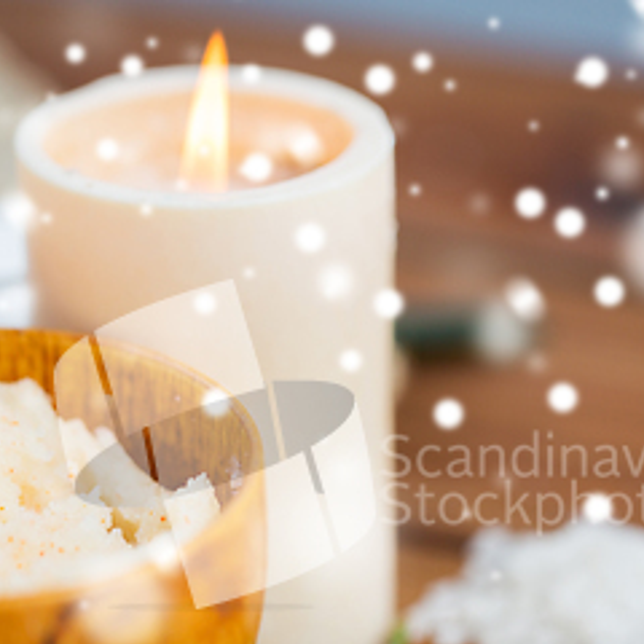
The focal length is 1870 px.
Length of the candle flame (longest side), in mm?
approx. 29 mm
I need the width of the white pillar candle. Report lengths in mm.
approx. 66 mm
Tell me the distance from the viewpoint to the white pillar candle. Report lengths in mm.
approx. 315 mm
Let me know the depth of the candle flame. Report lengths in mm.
approx. 341 mm
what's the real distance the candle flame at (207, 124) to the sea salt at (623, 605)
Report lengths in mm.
approx. 123 mm
